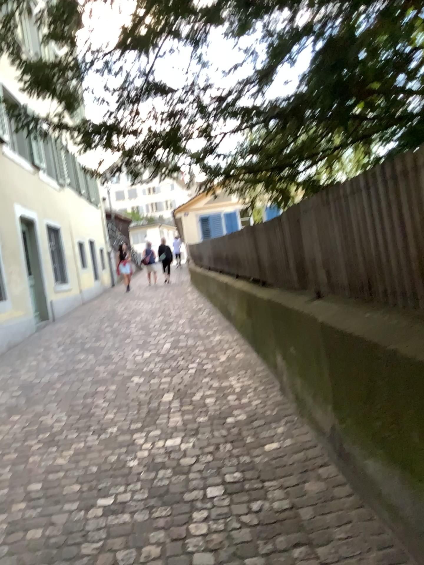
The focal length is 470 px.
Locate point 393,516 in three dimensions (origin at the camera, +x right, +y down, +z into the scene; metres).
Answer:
(0.73, 0.96, 1.88)

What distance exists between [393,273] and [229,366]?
2.75m

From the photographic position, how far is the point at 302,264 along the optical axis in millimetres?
3137

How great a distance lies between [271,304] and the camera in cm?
374

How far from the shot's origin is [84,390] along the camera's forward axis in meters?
4.23

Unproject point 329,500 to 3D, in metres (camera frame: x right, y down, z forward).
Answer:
(0.58, 1.11, 2.31)

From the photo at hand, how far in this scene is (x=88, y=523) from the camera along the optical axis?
2.31 metres

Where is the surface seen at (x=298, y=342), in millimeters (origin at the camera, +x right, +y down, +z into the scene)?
(567, 428, 3053)

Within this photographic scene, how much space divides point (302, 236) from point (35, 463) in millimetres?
2294

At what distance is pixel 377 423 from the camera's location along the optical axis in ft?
6.20

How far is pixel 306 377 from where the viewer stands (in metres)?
2.94

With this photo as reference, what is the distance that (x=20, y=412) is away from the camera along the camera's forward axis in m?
3.93

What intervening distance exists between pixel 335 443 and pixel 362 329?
0.82m

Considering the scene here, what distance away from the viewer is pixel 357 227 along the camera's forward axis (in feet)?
7.18

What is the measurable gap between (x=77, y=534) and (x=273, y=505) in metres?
0.96

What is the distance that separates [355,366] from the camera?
2123 mm
